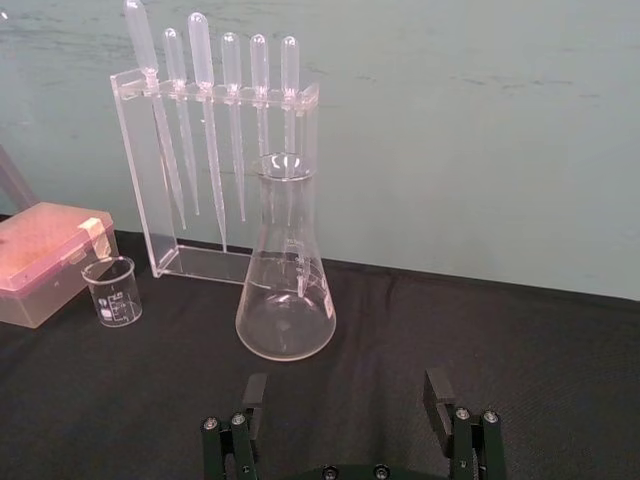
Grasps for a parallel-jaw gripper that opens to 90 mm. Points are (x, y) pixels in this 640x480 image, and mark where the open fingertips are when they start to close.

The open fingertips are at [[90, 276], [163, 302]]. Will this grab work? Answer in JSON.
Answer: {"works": true}

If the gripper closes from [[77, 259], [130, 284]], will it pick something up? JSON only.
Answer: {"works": false, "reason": "finger_hits_object"}

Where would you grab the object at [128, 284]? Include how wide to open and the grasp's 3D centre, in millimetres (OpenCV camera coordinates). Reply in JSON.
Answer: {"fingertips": [[73, 288], [162, 300]], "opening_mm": 84, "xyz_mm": [-181, 42, 343]}

